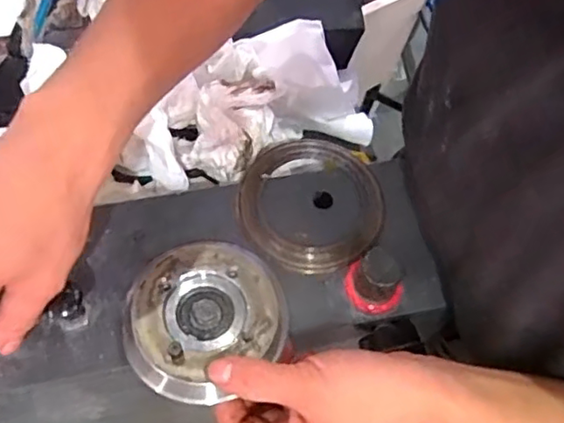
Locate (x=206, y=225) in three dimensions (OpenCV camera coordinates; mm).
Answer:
(-51, 10, 414)

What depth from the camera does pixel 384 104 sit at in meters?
1.114

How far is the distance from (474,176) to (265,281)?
142mm

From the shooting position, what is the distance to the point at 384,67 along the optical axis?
1049 mm

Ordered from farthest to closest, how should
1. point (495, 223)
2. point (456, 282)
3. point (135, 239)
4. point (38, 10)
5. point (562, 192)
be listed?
point (38, 10) > point (135, 239) > point (456, 282) > point (495, 223) > point (562, 192)

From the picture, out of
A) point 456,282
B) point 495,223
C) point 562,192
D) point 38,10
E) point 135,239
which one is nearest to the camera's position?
point 562,192

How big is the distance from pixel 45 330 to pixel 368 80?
2.632 ft

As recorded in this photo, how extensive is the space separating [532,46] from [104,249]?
28.1 cm

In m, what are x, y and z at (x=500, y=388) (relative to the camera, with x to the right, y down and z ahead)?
(0.118, 0.095, 0.330)

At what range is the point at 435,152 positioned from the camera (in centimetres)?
38.0

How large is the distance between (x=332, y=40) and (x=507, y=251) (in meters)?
0.292

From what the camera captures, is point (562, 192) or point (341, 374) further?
point (341, 374)

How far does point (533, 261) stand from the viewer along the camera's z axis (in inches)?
12.15

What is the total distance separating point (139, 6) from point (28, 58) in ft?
0.647

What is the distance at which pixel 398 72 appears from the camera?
106.6cm

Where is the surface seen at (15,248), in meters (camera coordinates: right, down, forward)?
(-0.130, 0.018, 0.296)

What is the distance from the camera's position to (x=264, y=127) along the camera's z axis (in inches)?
18.20

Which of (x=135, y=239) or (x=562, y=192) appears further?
(x=135, y=239)

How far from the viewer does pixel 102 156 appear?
0.316m

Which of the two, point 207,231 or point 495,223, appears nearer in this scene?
point 495,223

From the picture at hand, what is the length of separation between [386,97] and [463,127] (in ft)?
2.522

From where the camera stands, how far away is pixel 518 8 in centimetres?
28.8

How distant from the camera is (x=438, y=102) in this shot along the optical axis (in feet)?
1.258
